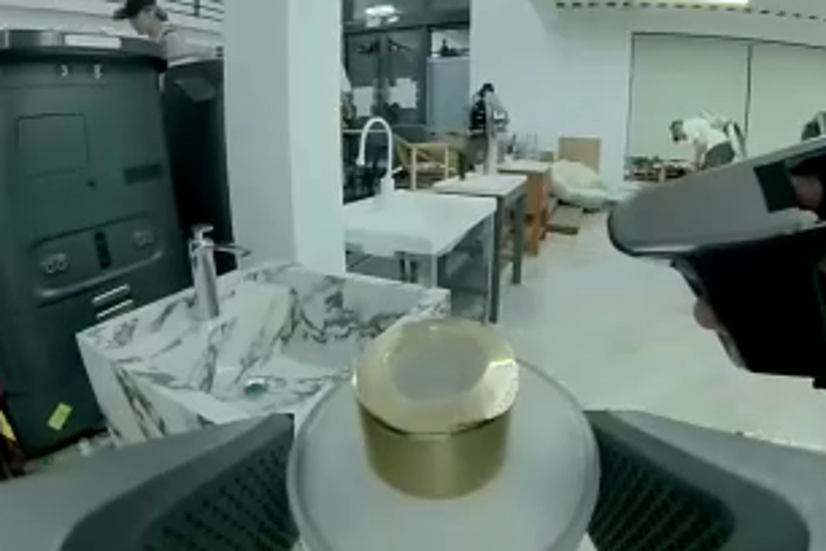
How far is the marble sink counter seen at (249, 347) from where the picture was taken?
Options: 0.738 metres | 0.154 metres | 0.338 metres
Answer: 0.738 metres
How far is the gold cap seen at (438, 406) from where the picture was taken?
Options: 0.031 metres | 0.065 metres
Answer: 0.065 metres
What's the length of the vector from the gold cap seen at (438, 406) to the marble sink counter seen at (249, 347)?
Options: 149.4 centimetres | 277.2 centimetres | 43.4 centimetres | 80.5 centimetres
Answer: 80.5 centimetres
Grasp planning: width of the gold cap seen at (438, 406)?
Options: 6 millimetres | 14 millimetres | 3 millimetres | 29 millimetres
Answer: 29 millimetres
